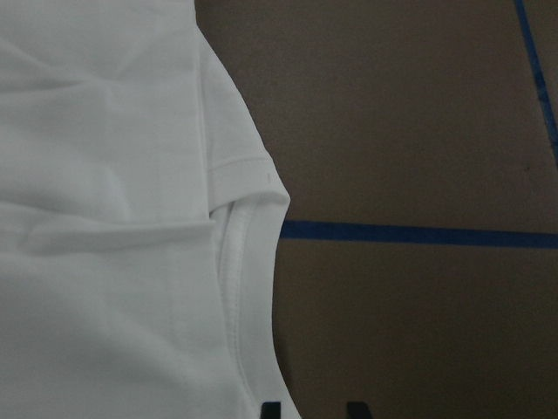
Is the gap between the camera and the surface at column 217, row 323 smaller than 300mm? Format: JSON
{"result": true}

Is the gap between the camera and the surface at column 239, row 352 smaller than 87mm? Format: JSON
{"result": false}

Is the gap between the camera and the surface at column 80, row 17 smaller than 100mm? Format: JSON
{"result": false}

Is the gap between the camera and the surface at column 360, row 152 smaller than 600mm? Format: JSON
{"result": true}

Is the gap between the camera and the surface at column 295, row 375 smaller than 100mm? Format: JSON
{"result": false}

